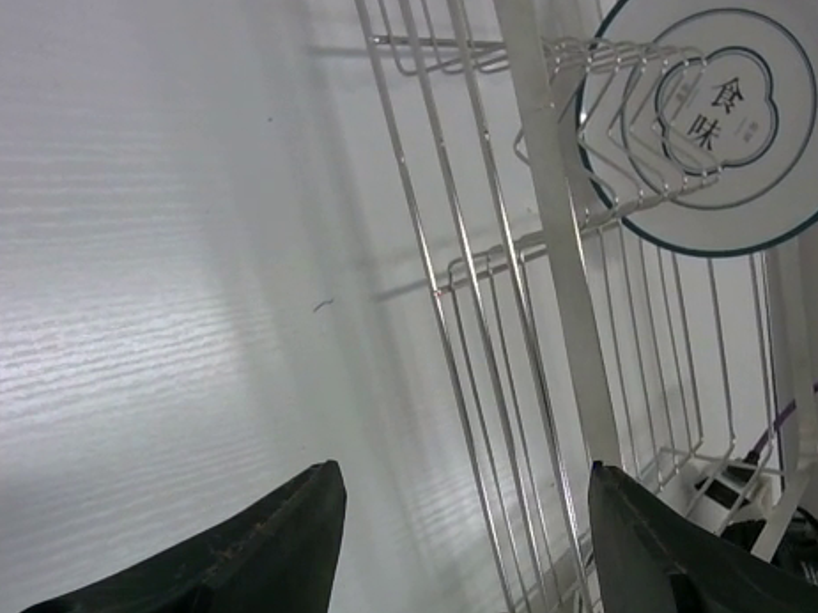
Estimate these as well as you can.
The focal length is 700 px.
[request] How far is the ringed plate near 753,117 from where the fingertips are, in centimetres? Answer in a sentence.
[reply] The distance separating the ringed plate near 753,117 from the fingertips is 37.8 centimetres.
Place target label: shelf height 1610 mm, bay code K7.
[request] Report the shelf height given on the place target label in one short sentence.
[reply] The shelf height is 1610 mm.
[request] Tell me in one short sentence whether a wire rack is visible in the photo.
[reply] Yes, a wire rack is visible.
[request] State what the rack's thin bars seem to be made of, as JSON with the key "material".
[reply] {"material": "metal"}
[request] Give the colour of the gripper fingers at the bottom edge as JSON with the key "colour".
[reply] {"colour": "black"}
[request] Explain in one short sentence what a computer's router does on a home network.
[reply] A router directs data between the devices on a home network and the internet.
